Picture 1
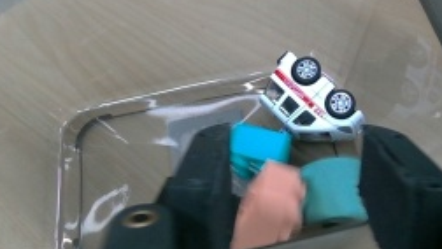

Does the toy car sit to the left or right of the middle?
right
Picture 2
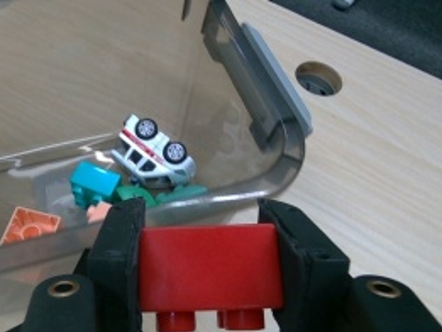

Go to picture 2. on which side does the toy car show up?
left
